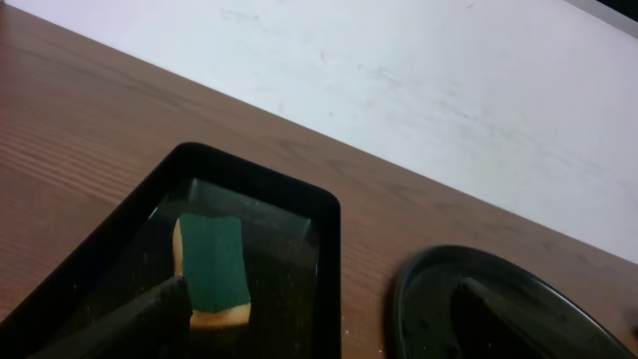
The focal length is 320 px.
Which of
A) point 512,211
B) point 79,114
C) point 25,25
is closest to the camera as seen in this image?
point 79,114

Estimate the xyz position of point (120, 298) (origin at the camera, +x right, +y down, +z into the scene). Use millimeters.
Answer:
(-144, 85, 229)

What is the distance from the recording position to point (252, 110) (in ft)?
1.87

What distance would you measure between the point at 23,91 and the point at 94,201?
0.20 meters

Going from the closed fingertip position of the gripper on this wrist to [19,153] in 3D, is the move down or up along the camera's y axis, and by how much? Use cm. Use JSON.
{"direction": "up", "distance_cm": 5.9}

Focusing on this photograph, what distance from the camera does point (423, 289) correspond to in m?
0.36

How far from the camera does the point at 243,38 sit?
526 millimetres

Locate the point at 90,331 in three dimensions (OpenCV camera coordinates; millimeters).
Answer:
(-45, 29, 62)

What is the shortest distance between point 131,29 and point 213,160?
13.64 inches

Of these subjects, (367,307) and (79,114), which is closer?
(367,307)

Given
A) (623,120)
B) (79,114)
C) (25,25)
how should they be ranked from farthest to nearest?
1. (623,120)
2. (25,25)
3. (79,114)

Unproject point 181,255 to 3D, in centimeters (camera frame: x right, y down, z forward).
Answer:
(-10.6, 5.8, 24.5)

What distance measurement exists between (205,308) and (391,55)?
18.28 inches

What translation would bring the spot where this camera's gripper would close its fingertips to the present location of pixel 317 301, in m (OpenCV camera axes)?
(-0.003, 0.076, 0.196)

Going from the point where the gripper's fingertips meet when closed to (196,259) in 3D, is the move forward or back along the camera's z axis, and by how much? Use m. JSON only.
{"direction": "forward", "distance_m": 0.151}

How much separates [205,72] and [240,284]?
43.4cm

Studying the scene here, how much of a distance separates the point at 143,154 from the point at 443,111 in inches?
18.71

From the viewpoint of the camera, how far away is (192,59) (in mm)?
548

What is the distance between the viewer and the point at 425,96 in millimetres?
559

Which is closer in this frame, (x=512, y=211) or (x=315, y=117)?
(x=315, y=117)

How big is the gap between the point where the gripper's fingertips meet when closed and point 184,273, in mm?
174

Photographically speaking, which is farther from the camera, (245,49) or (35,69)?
(245,49)

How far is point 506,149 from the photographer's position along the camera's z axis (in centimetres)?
60.6

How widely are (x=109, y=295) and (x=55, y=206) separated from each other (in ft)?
0.33

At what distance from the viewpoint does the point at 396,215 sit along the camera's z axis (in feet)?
1.57

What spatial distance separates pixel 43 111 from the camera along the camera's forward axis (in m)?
0.36

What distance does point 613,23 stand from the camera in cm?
49.5
